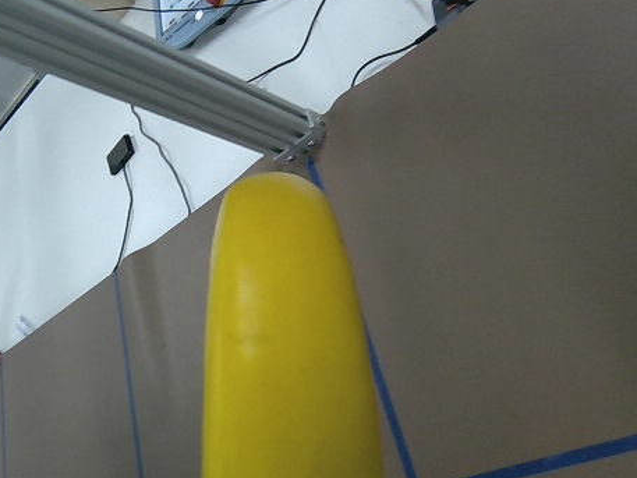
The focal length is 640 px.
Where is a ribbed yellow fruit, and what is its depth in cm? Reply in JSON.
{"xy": [293, 473], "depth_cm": 12.8}
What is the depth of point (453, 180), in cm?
58.9
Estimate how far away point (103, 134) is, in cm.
129.7
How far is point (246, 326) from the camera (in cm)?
14.1
